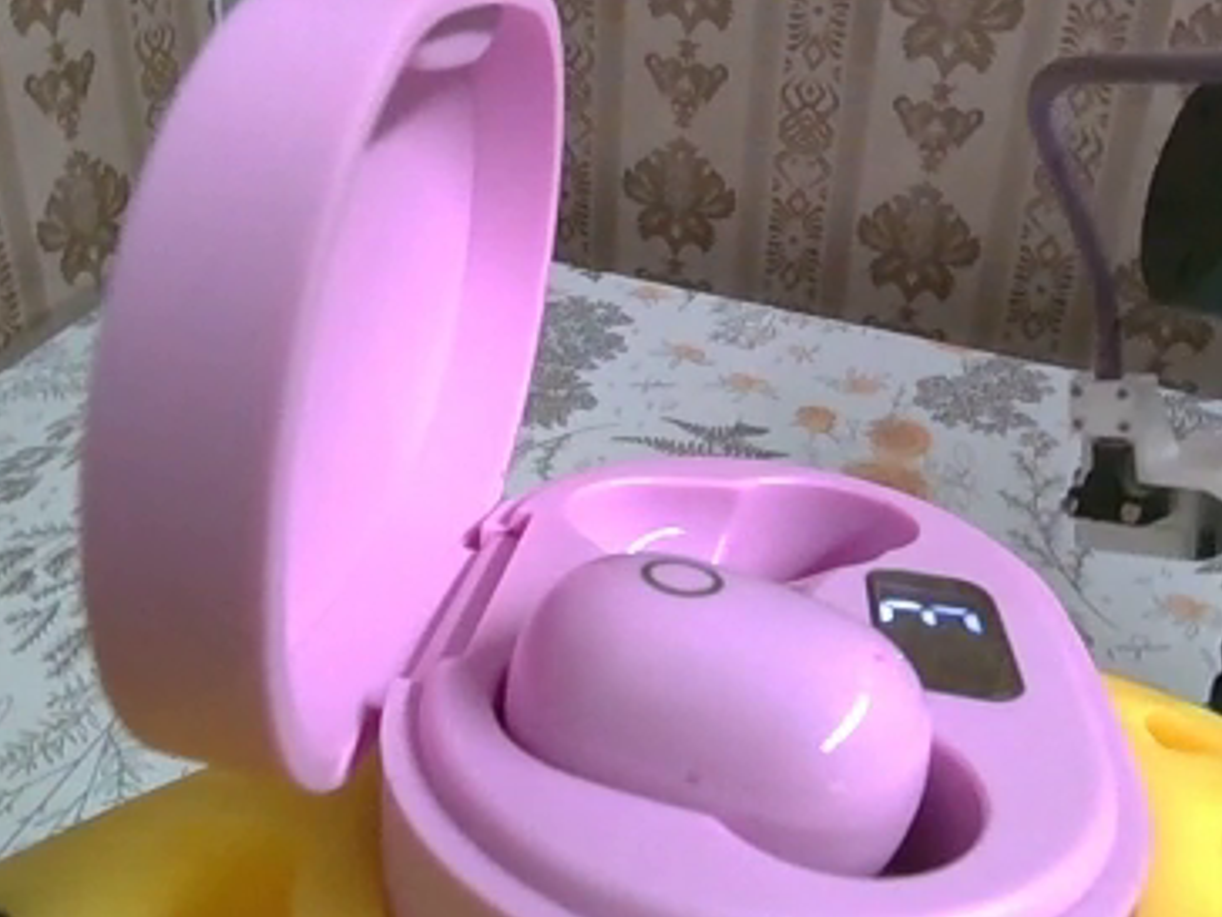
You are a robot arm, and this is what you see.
<question>If the arm swaps the places of the small pink earbud at (686, 683) and the hinged lid, which way does the hinged lid travel in the image, left or right?</question>
<answer>right</answer>
<question>To push the hinged lid off the farther of the photo's left and right edges, which side of it do I poke, left or right?</question>
<answer>left</answer>
